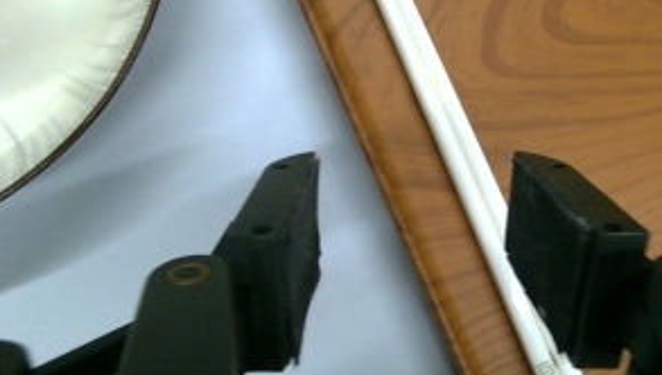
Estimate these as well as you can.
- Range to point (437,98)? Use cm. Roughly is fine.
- ~15 centimeters
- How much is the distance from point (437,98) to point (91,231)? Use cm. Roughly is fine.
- ~11 centimeters
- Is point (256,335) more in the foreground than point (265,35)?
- yes
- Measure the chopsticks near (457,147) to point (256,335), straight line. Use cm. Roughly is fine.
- ~10 centimeters
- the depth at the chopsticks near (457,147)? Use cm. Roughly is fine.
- ~15 centimeters
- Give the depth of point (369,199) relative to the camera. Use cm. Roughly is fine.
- ~16 centimeters
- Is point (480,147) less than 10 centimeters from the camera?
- no
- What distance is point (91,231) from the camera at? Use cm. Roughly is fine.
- ~15 centimeters
